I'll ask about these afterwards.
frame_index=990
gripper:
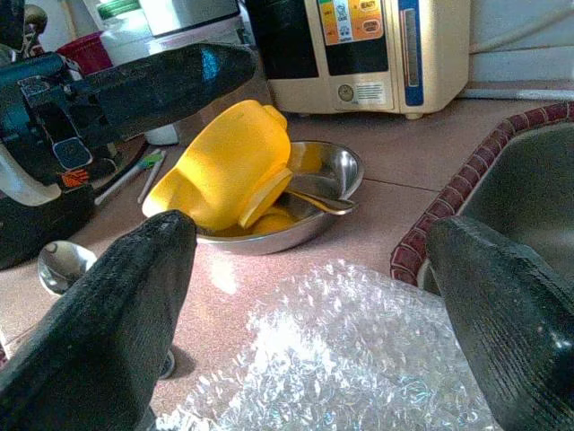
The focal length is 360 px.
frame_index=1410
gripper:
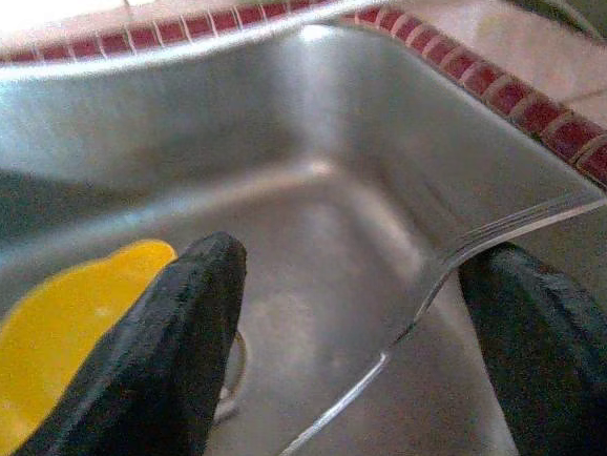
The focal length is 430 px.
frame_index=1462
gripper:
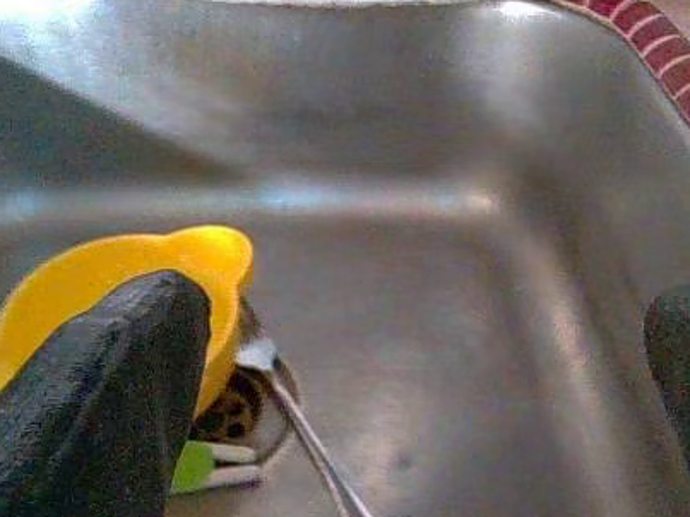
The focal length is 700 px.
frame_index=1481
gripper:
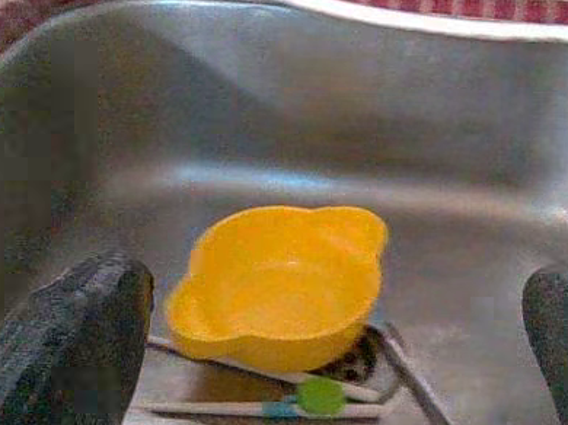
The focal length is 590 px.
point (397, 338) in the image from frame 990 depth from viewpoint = 5.6 inches
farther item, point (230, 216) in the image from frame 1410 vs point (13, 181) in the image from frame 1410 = point (230, 216) in the image from frame 1410
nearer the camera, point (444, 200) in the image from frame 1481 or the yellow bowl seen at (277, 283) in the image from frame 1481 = the yellow bowl seen at (277, 283) in the image from frame 1481
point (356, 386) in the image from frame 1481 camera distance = 12.9 inches
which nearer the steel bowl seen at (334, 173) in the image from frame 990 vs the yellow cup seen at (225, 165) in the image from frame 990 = the yellow cup
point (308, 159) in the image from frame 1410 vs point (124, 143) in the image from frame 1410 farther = point (308, 159) in the image from frame 1410
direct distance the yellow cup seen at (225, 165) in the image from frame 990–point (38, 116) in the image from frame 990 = 4.5 inches
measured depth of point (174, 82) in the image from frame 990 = 6.1 inches
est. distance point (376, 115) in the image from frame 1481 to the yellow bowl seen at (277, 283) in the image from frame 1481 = 5.5 inches
